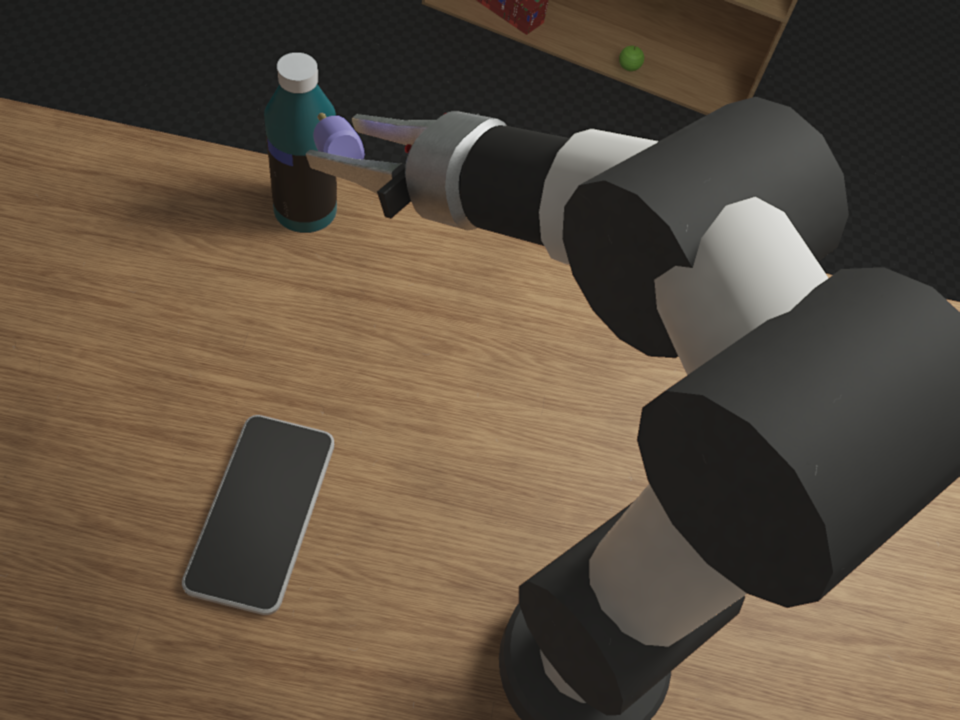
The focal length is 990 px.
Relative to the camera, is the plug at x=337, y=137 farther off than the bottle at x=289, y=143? No.
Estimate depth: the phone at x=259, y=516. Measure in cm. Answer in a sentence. The camera is 73.6cm from the phone at x=259, y=516.
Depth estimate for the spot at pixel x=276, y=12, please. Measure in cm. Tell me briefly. 235.6cm or so.
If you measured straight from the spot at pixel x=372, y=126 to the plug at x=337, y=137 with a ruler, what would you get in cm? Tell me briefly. 3.1cm
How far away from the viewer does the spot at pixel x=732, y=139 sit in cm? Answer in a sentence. It's roughly 44.1cm from the lens.
